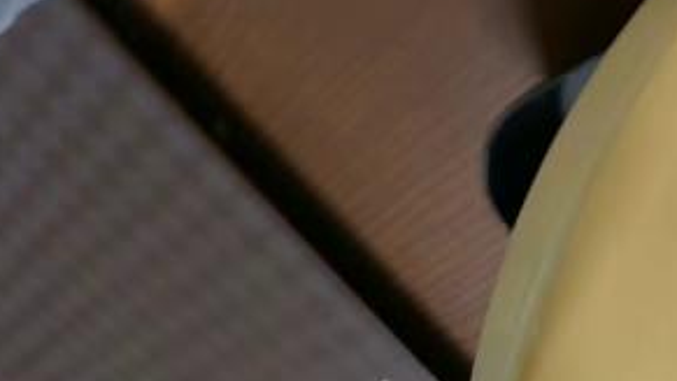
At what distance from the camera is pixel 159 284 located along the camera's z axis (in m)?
0.333

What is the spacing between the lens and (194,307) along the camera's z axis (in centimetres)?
33.2

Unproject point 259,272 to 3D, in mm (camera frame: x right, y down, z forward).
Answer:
(-29, 32, 300)

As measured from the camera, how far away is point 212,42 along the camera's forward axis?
9.87 inches

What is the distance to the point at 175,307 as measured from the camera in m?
0.338

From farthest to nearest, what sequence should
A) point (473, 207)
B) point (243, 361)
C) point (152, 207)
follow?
point (243, 361), point (152, 207), point (473, 207)

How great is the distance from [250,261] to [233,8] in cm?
10.1

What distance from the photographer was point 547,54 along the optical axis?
20.0 cm

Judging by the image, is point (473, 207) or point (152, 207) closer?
point (473, 207)

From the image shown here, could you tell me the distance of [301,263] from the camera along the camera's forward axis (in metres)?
0.286

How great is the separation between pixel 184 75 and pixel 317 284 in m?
0.088

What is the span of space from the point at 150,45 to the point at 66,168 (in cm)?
8.0

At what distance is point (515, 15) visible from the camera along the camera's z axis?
19.8cm

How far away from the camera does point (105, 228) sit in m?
0.328

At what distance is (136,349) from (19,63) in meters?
0.144

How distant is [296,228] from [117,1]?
9.5 centimetres

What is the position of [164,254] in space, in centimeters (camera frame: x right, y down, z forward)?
(-6.9, 2.6, 32.0)

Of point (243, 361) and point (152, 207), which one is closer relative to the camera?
point (152, 207)

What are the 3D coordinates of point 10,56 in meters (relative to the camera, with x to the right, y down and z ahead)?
(-0.116, -0.047, 0.295)

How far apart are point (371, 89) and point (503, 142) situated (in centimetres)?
7.2

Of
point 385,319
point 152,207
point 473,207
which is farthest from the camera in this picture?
point 152,207

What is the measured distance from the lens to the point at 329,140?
0.825 feet

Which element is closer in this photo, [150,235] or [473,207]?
[473,207]
